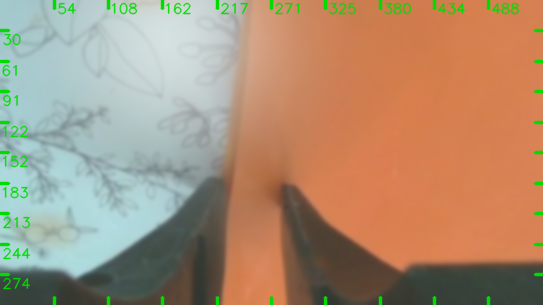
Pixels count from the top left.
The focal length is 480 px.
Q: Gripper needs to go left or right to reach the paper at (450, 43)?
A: Right.
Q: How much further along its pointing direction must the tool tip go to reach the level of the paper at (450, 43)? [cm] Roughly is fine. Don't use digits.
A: Four centimetres.
